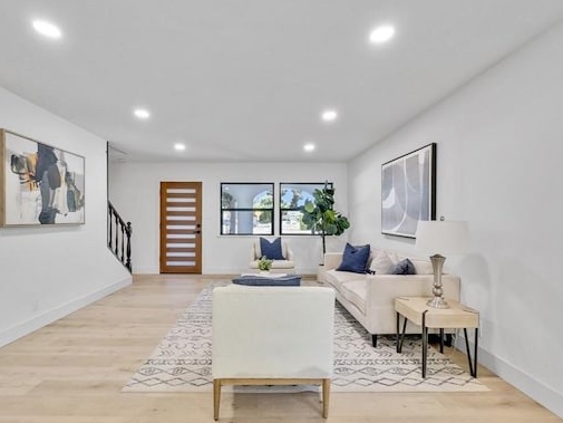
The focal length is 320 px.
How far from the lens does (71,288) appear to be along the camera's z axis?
163 inches

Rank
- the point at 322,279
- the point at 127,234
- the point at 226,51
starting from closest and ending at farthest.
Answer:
1. the point at 226,51
2. the point at 322,279
3. the point at 127,234

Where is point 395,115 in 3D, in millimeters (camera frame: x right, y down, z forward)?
(1391, -1176, 4106)

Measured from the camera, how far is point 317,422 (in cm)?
202

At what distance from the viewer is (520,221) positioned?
2.48m

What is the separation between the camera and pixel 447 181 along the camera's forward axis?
3.44 meters

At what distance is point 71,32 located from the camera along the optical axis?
2.18 metres

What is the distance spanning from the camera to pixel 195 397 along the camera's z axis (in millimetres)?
2236

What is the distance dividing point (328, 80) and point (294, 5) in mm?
1141

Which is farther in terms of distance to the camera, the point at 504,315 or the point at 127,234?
the point at 127,234

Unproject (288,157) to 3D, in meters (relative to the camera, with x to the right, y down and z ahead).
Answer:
(0.13, -1.11, 6.80)

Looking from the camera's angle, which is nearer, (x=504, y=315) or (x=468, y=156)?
(x=504, y=315)

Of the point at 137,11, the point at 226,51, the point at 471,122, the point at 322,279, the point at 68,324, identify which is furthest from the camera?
the point at 322,279

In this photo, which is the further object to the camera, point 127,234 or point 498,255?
point 127,234

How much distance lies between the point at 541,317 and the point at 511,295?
277mm

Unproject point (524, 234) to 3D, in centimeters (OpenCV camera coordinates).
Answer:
(175, 17, 244)

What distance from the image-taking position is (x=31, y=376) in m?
2.46

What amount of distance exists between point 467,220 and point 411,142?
151 cm

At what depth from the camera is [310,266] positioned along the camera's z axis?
7.41 m

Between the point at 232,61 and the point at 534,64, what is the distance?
2.19 meters

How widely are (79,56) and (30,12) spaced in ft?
1.72

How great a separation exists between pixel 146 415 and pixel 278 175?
228 inches

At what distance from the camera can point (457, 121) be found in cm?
329
